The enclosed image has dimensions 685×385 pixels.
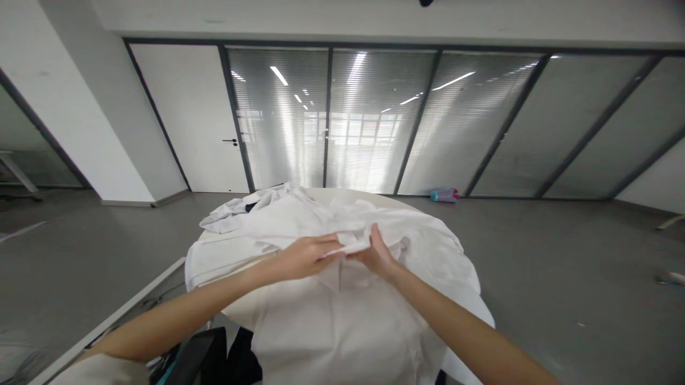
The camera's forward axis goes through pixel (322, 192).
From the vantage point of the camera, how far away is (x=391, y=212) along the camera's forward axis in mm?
651

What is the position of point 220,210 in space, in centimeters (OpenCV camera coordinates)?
(-39.6, 9.1, 65.7)

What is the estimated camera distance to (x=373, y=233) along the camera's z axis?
356 mm

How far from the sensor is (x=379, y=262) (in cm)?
33.5

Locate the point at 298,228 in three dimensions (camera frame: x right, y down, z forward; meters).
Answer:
(-0.058, 0.113, 0.404)

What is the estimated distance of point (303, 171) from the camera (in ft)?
18.470

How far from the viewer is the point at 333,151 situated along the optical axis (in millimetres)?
4955

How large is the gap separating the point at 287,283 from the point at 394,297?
209 mm

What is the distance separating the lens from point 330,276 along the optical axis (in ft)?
1.156

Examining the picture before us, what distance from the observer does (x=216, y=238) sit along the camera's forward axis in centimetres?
48.6

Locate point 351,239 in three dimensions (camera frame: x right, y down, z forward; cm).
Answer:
(6.2, 13.2, 36.1)

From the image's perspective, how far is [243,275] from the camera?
259 mm

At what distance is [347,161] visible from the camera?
5.062m
